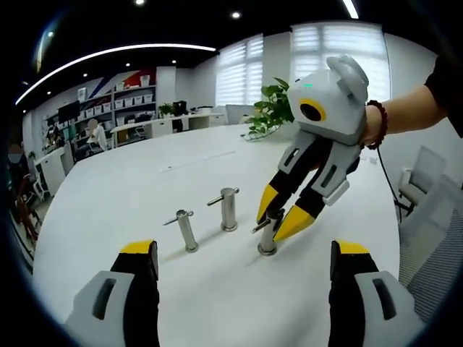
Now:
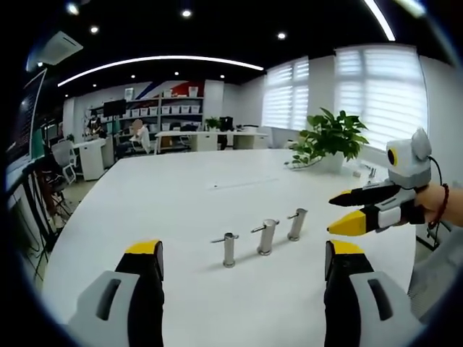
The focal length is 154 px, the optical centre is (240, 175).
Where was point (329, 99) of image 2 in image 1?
[284, 73]
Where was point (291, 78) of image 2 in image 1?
[244, 56]
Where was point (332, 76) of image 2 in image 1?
[288, 51]
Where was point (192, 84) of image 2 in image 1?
[143, 73]
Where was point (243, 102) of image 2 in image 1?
[196, 84]
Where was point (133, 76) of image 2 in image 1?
[85, 74]
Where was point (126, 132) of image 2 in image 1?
[83, 135]
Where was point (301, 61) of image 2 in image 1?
[255, 38]
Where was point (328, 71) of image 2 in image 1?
[284, 47]
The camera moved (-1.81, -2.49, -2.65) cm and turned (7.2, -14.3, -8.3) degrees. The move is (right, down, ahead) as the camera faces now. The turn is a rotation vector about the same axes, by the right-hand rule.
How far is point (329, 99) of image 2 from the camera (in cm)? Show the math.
In image 1: (284, 73)
Lens distortion: too large to triangulate
Depth by eye ≈ 227.5 cm
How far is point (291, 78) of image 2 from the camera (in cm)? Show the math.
In image 1: (244, 56)
Lens distortion: too large to triangulate
Depth by eye ≈ 317.1 cm
